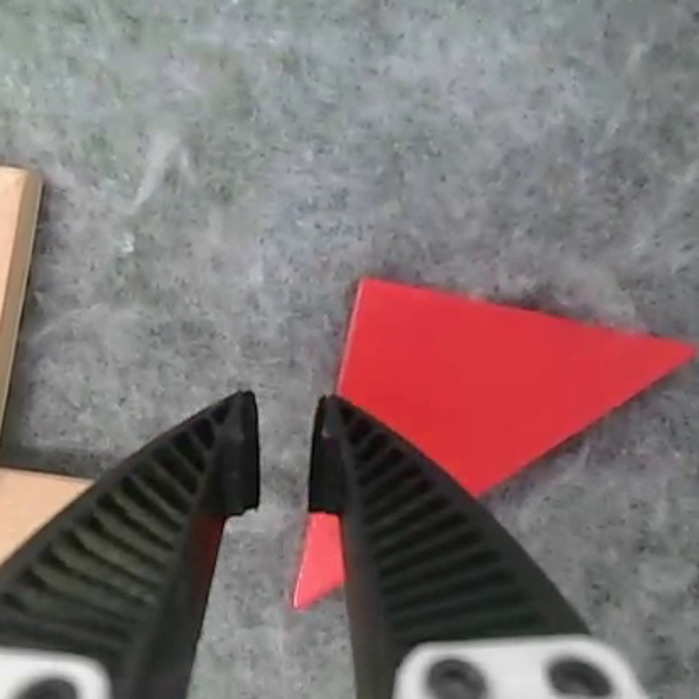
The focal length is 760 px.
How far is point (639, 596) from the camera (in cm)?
15.5
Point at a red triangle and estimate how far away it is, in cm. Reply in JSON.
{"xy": [485, 372], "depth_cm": 15.2}
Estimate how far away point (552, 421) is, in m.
0.15
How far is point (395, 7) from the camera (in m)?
0.16
